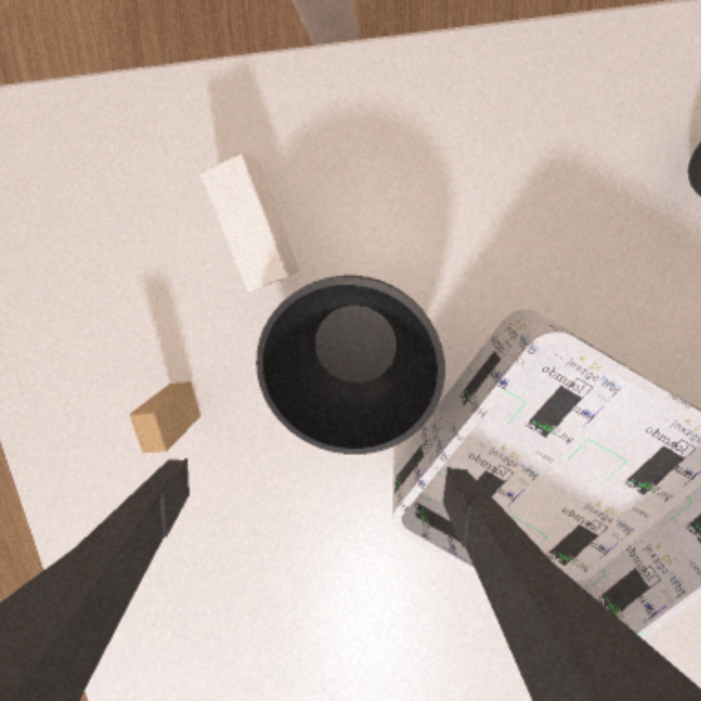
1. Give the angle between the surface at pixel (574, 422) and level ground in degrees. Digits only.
0
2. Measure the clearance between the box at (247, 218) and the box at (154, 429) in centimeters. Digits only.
9.3
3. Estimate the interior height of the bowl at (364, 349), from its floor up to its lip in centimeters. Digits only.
4.8
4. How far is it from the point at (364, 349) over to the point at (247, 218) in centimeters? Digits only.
10.7
